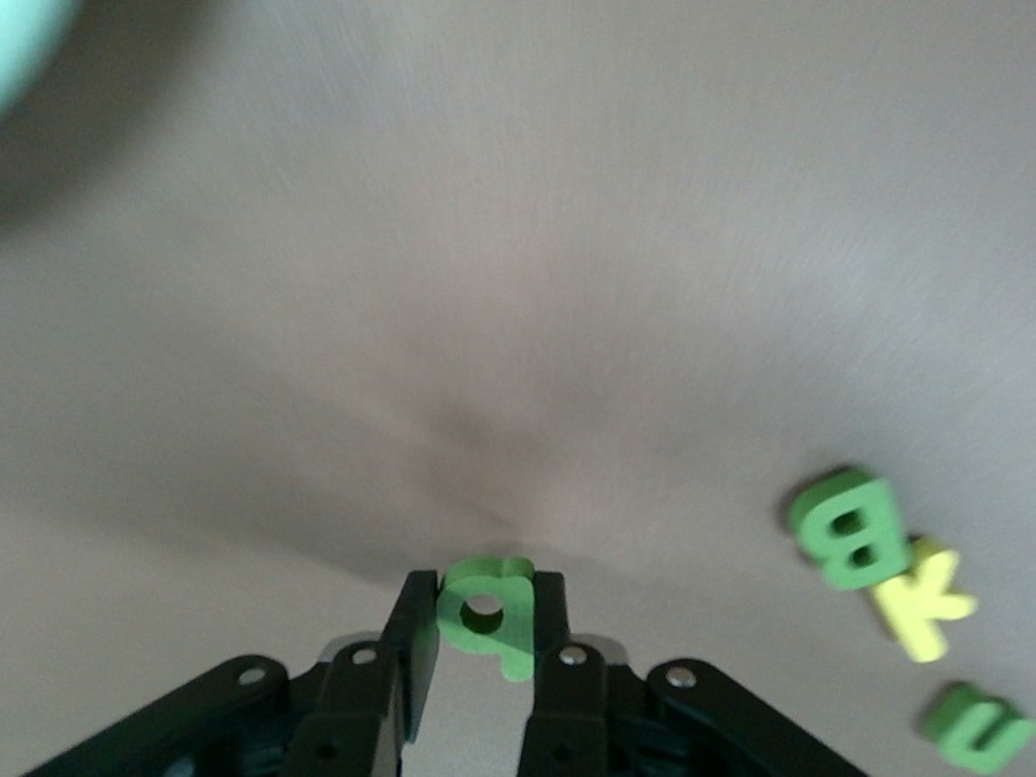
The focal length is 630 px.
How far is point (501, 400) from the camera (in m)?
0.160
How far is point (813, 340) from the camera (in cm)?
15.6
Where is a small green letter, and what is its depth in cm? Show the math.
Position in the image: (847, 526)
Edges: (809, 552), (896, 509)
Apparent span = √((896 - 809)² + (552 - 509)²) = 97 px
Real span ≈ 2.5 cm
Depth = focal length × real span / apparent span = 630 × 2.5 / 97 = 16.2 cm
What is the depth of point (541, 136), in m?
0.140
